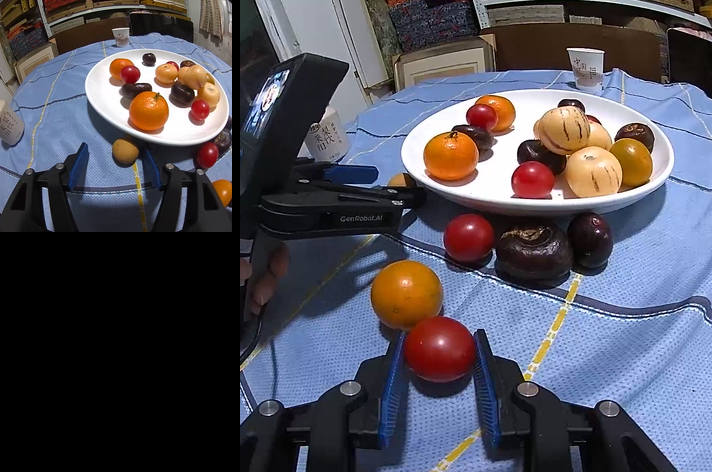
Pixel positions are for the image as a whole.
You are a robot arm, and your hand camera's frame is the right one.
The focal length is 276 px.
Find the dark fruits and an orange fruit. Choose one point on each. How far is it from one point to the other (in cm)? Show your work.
Dark fruits: at (535, 252), depth ~ 14.0 cm
Orange fruit: at (406, 294), depth ~ 13.0 cm
Difference in the image plane ~ 7.0 cm
Depth difference = 14.0 - 13.0 = 1.0 cm
Distance = sqrt(difference in the image plane**2 + depth difference**2) = sqrt(7.0**2 + 1.0**2) = 7.1 cm
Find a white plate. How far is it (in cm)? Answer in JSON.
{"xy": [657, 174], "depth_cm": 14.0}
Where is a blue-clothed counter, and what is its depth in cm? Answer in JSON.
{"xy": [662, 366], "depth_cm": 9.4}
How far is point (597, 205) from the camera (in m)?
0.135
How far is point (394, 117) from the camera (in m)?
0.451
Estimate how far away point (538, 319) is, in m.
0.137
